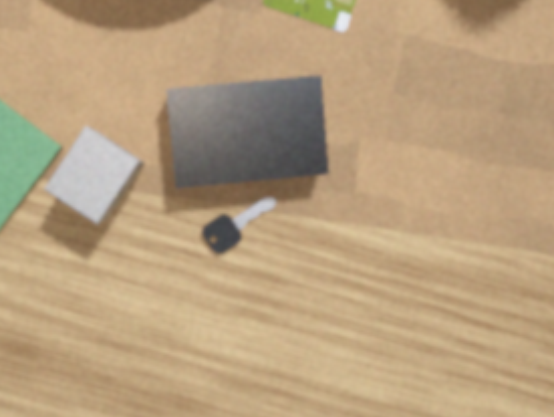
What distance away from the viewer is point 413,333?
1.356 feet

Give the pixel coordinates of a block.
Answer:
(93, 176)

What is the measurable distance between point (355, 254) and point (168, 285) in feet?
0.39

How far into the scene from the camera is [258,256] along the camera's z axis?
39.6 centimetres

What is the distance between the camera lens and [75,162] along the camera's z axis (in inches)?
12.93

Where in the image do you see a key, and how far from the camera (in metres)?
(230,226), 0.388 metres

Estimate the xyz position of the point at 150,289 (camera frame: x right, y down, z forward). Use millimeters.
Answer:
(-80, 51, 388)

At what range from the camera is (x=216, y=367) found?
396 millimetres

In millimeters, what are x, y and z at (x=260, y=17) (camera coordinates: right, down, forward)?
(-10, -116, 387)

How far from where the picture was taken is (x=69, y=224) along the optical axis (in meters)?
0.38

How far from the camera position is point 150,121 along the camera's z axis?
38.1 cm

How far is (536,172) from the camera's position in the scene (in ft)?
1.37

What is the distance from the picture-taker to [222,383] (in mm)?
397
